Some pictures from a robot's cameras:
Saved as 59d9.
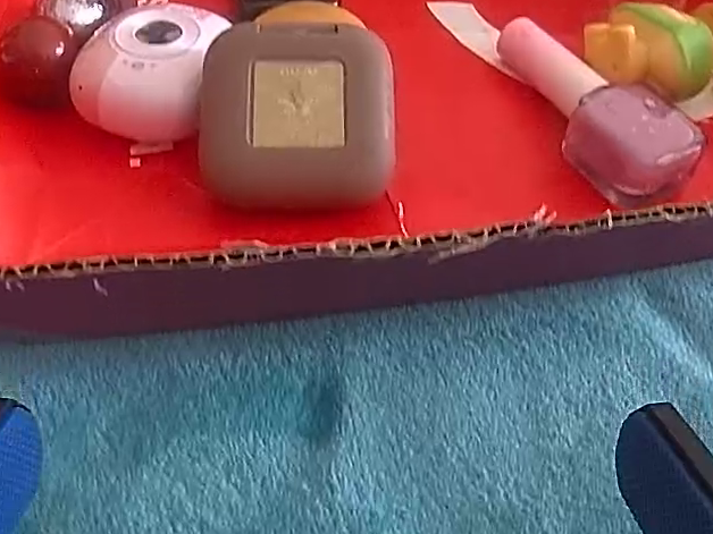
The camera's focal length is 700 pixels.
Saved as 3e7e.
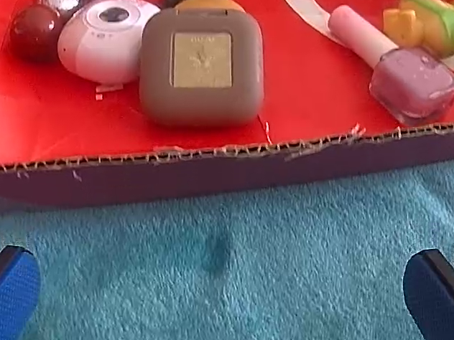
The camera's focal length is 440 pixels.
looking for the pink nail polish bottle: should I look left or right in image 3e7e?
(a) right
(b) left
(a)
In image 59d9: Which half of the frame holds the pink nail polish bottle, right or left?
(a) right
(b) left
(a)
